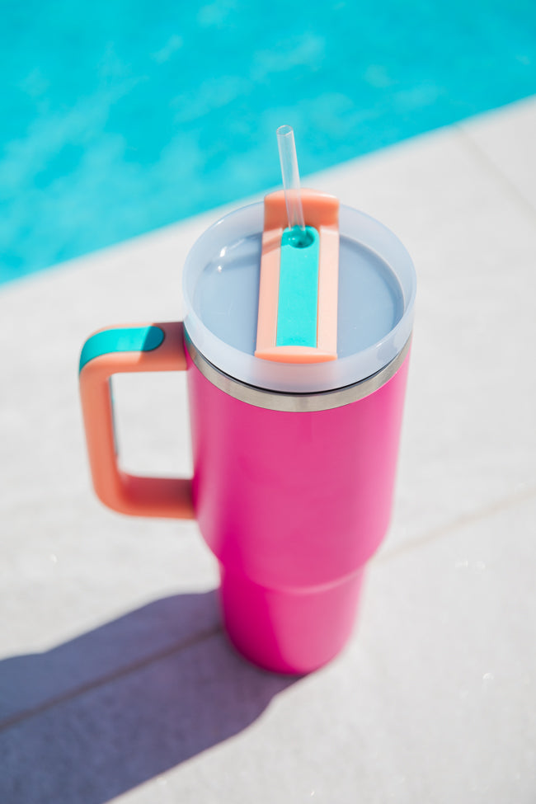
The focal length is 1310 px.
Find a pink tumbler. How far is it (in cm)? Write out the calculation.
Position in the image: (275, 434)
Edges: (261, 204), (281, 672)
Span in the image = √((281 − 261)² + (672 − 204)²) = 468 px
Actual span ≈ 21.9 cm
Depth = focal length × actual span / span in the image = 1310 × 21.9 / 468 = 61.3 cm
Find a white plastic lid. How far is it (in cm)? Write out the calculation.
Position in the image: (358, 302)
Edges: (185, 298), (412, 307)
Span in the image = √((412 − 185)² + (307 − 298)²) = 227 px
Actual span ≈ 10.3 cm
Depth = focal length × actual span / span in the image = 1310 × 10.3 / 227 = 59.4 cm
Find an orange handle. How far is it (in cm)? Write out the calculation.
Position in the image: (101, 424)
Edges: (123, 328), (136, 514)
Span in the image = √((136 − 123)² + (514 − 328)²) = 186 px
Actual span ≈ 9.0 cm
Depth = focal length × actual span / span in the image = 1310 × 9.0 / 186 = 63.4 cm
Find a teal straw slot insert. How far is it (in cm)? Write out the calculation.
Position in the image: (298, 290)
Edges: (295, 345), (307, 226)
Span in the image = √((307 − 295)² + (345 − 226)²) = 120 px
Actual span ≈ 5.3 cm
Depth = focal length × actual span / span in the image = 1310 × 5.3 / 120 = 57.9 cm
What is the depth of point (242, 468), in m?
0.615
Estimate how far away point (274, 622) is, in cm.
72.1
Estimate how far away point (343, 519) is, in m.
0.638
